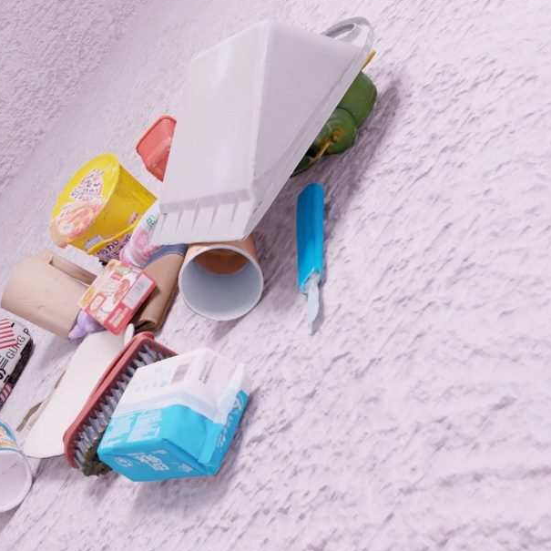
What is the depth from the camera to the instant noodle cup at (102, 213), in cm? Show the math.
Edge pixels: (116, 157), (56, 245)
Physical size parallel to the image plane ≈ 14.5 cm
Apparent size = √((116 − 56)² + (245 − 157)²) = 107 px
Focal length ≈ 840 px
Distance from the camera = focal length × physical size ÷ apparent size = 840 × 14.5 ÷ 107 = 113.8 cm
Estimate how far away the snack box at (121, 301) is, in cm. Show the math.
Edge pixels: (136, 267), (96, 322)
Physical size parallel to the image plane ≈ 8.1 cm
Apparent size = √((136 − 96)² + (322 − 267)²) = 68 px
Distance from the camera = focal length × physical size ÷ apparent size = 840 × 8.1 ÷ 68 = 100.1 cm
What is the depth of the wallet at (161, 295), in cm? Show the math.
Edge pixels: (168, 245), (149, 331)
Physical size parallel to the image plane ≈ 10.4 cm
Apparent size = √((168 − 149)² + (331 − 245)²) = 88 px
Distance from the camera = focal length × physical size ÷ apparent size = 840 × 10.4 ÷ 88 = 99.3 cm
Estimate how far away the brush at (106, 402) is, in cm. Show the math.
Edge pixels: (152, 334), (77, 468)
Physical size parallel to the image plane ≈ 14.9 cm
Apparent size = √((152 − 77)² + (468 − 334)²) = 154 px
Distance from the camera = focal length × physical size ÷ apparent size = 840 × 14.9 ÷ 154 = 81.3 cm
